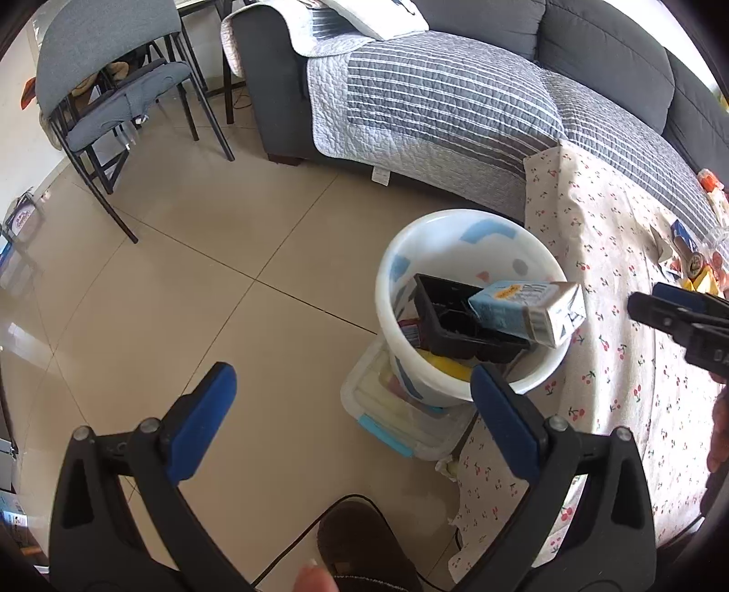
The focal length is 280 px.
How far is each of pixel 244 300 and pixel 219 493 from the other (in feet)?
1.354

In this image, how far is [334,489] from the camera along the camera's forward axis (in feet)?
1.281

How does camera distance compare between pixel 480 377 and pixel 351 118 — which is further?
pixel 351 118

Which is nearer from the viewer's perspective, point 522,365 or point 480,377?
point 480,377

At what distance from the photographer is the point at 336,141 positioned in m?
0.611

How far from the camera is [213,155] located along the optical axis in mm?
900

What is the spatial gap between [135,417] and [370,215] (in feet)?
2.460

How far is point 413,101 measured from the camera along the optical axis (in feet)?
1.478

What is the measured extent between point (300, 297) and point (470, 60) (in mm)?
614

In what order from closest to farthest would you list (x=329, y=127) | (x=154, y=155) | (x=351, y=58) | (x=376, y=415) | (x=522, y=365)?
(x=522, y=365) < (x=376, y=415) < (x=351, y=58) < (x=329, y=127) < (x=154, y=155)

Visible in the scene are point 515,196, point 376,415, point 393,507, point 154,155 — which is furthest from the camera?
point 154,155

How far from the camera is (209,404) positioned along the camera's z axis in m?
0.079

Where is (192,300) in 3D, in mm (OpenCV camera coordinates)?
(-375, 31, 581)

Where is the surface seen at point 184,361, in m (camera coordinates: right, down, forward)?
(-0.360, 0.159, 0.508)

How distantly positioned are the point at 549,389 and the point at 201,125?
157.1 centimetres

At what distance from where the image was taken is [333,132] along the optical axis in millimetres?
594

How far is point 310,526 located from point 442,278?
468 mm

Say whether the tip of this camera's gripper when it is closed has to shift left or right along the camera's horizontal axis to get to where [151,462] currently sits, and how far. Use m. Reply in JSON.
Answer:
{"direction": "left", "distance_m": 0.051}

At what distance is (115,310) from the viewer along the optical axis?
0.573 metres

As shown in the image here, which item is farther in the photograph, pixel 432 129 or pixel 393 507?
pixel 432 129

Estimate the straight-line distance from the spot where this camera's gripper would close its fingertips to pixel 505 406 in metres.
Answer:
0.074

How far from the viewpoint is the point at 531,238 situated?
0.788 ft

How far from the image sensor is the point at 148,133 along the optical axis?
46.45 inches

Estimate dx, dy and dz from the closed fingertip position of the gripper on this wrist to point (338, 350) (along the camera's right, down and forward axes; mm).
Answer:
(-26, 84, 384)

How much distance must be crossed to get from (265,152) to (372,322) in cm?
64.0

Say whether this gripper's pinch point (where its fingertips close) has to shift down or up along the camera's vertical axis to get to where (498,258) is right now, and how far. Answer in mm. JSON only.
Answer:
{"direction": "up", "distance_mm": 67}

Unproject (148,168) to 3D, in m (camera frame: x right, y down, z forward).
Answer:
(-0.928, -0.539, 0.938)
